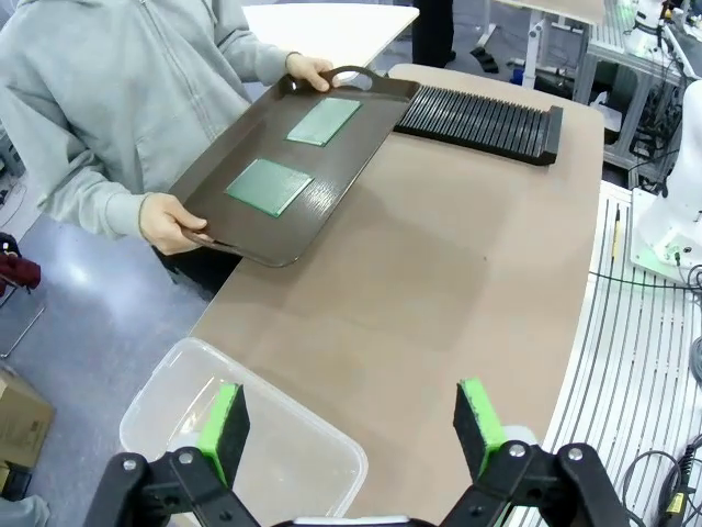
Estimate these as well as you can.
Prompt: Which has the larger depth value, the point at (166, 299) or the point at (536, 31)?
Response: the point at (166, 299)

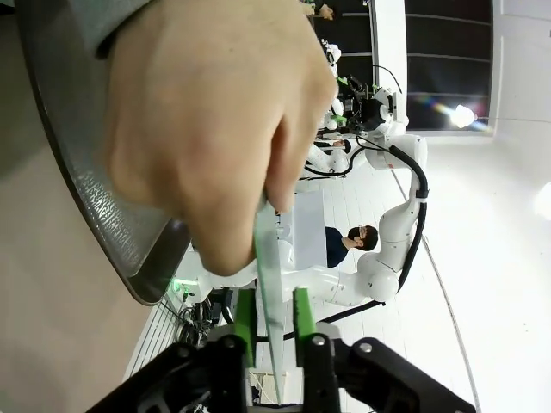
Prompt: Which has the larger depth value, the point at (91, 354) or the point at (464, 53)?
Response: the point at (464, 53)

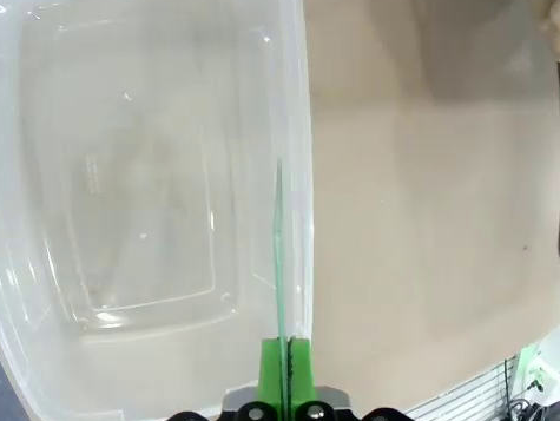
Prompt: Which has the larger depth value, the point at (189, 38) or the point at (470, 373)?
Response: the point at (470, 373)

